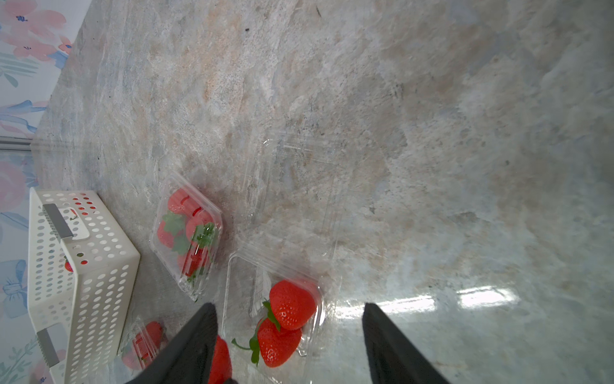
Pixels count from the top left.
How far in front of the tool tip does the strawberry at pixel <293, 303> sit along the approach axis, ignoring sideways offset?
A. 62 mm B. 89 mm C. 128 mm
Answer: A.
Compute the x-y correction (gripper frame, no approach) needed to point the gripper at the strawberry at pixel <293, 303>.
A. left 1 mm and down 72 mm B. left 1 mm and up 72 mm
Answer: A.
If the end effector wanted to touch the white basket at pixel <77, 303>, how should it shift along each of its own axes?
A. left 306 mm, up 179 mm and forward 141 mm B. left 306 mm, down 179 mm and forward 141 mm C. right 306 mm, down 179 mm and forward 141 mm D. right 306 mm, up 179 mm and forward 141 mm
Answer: B.
